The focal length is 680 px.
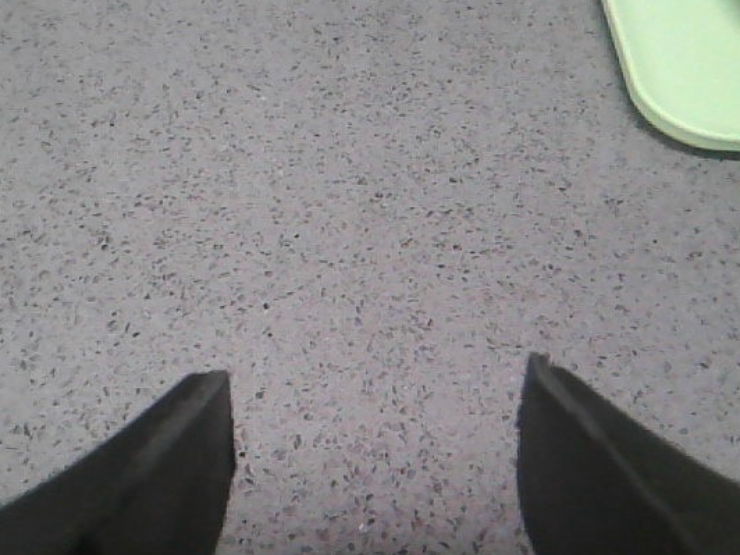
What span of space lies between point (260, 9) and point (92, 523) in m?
0.31

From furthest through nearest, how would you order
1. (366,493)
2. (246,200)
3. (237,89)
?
1. (237,89)
2. (246,200)
3. (366,493)

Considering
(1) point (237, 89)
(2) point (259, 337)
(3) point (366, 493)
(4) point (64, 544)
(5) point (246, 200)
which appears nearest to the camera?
(4) point (64, 544)

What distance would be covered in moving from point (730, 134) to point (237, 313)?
8.40 inches

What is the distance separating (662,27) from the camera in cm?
33.9

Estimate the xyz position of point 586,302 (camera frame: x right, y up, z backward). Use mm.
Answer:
(78, -9, -247)

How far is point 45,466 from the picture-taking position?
8.12 inches

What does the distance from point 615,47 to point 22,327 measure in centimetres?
28.0

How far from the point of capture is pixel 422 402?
222 millimetres

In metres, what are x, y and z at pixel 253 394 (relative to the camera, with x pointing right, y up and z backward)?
(-0.037, -0.037, -0.221)

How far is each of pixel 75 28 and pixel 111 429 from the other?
0.20m

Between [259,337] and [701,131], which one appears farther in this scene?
[701,131]

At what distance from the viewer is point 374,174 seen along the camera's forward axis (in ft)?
0.91

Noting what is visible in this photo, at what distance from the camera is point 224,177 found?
0.27 metres

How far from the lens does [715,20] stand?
0.34 m

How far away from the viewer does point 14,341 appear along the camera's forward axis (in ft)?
0.75

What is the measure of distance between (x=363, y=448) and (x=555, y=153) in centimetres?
15.3

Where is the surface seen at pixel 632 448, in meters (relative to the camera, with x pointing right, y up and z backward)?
(0.033, -0.022, -0.087)

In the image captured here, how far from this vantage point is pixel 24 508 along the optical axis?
0.07 metres

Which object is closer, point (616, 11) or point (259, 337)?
point (259, 337)

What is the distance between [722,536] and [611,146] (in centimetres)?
24.8

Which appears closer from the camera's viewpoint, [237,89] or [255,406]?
[255,406]

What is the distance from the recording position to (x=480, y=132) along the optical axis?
293 millimetres
